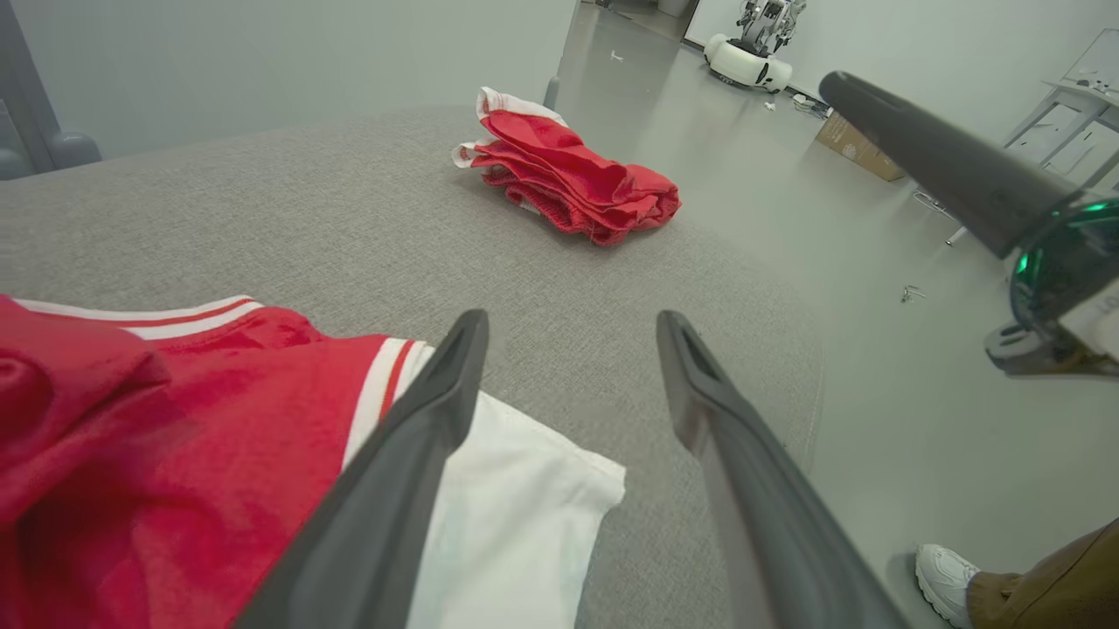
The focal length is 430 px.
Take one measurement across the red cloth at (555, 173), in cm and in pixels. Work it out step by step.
Real size ~ 15.2 cm
Endpoints: (493, 141), (656, 226)
Size in pixels = sqrt((656 - 493)**2 + (226 - 141)**2) = 184 px
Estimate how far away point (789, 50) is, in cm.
350.6
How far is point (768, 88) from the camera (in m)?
3.425
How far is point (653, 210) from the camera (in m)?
0.362
